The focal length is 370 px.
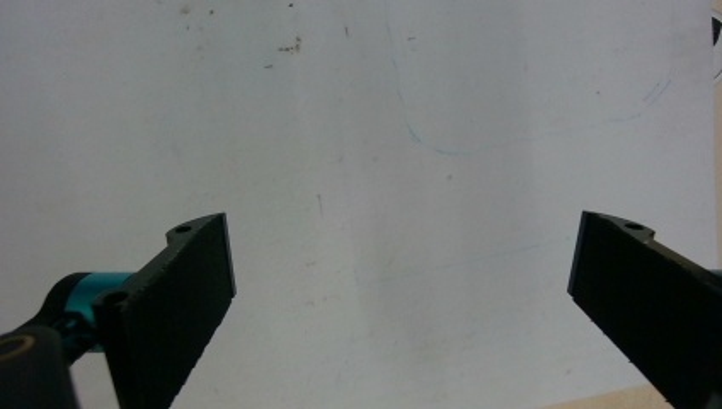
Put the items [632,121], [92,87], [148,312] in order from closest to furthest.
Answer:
[148,312], [92,87], [632,121]

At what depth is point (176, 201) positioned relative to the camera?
0.758ft

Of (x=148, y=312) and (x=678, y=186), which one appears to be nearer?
(x=148, y=312)

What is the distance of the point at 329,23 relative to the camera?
0.725ft

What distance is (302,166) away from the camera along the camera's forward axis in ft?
0.763

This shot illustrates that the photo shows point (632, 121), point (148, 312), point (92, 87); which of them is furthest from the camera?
point (632, 121)

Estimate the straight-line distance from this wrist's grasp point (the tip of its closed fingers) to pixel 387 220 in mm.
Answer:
129

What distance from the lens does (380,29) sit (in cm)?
22.3

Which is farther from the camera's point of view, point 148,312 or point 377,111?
point 377,111

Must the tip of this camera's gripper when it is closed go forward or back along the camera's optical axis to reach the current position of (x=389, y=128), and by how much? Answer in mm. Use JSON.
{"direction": "forward", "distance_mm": 120}

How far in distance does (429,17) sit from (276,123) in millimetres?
113

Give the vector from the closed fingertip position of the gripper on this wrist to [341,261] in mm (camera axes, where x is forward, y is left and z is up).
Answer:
(131, 21, -31)

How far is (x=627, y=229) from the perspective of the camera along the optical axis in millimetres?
82

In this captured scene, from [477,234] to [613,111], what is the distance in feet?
0.390

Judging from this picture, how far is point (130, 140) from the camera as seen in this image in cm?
22.4

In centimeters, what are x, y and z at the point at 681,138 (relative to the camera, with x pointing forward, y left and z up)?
(24.5, -21.4, 4.3)

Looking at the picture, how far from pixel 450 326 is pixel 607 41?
8.29 inches

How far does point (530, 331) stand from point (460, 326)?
51mm

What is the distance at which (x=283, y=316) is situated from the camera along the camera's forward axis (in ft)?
0.808

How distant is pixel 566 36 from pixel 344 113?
5.80 inches

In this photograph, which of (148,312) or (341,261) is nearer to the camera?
(148,312)

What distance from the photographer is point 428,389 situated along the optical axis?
0.260 m

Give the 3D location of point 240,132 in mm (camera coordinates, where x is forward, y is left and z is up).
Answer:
(227, 73, 44)

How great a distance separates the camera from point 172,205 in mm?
231

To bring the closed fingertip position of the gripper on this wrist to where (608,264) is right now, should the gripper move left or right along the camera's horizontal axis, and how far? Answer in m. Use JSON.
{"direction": "right", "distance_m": 0.049}

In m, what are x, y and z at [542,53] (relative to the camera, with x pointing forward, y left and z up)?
(0.231, -0.114, 0.095)

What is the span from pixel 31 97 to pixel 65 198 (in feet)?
0.201
